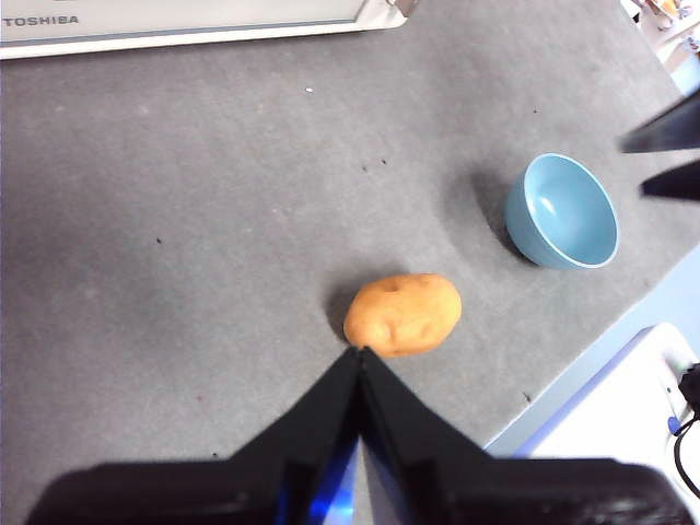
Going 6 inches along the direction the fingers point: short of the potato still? yes
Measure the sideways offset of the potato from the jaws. Looks like 1.1 inches right.
